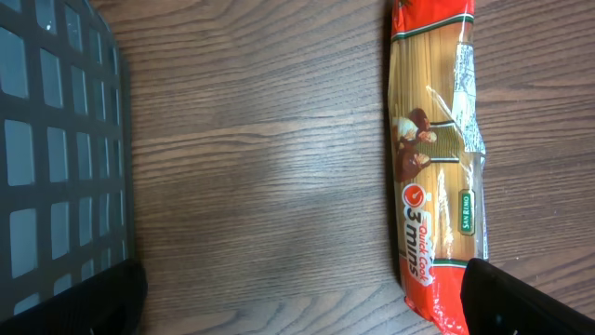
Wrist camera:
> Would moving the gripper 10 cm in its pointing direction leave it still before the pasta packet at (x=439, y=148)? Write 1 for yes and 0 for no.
1
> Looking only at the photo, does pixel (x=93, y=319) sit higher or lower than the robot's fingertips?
lower
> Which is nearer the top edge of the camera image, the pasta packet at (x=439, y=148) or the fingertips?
the pasta packet at (x=439, y=148)
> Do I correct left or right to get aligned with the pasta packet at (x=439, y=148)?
right
